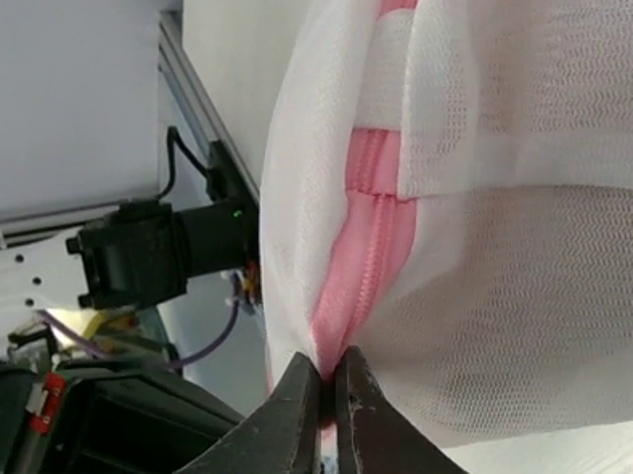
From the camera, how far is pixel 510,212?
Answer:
Approximately 14.1 cm.
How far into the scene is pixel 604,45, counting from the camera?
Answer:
Close to 13.0 cm.
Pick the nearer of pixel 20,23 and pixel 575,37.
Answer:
Pixel 575,37 is closer to the camera.
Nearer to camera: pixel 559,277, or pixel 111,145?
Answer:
Should be pixel 559,277.
